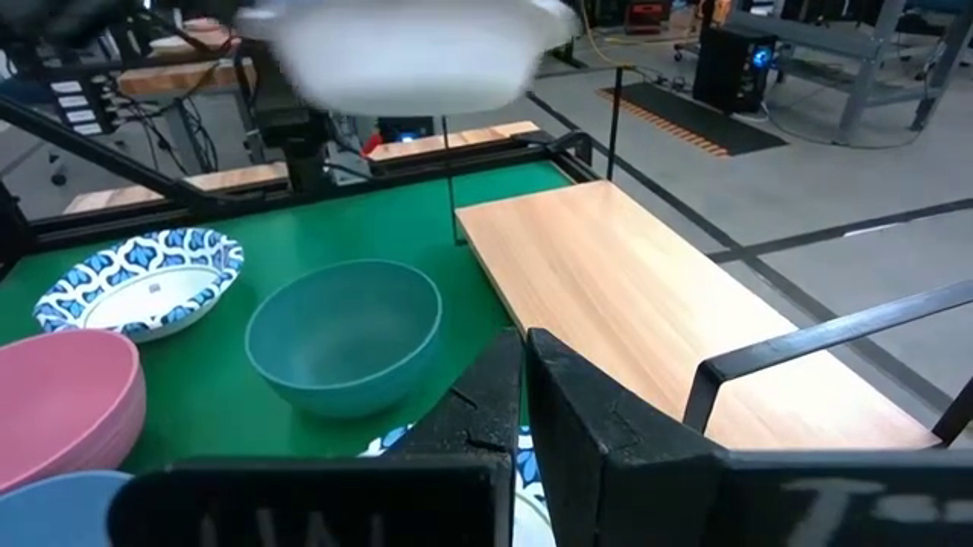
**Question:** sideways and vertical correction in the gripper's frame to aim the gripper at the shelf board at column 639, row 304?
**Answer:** The sideways and vertical offset from the gripper's axis to the shelf board at column 639, row 304 is 0.117 m to the right and 0.111 m down.

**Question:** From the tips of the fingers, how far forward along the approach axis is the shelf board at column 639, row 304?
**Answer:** Ignoring sideways offset, the shelf board at column 639, row 304 is ahead of the fingertips along the gripper's axis by 0.278 m.

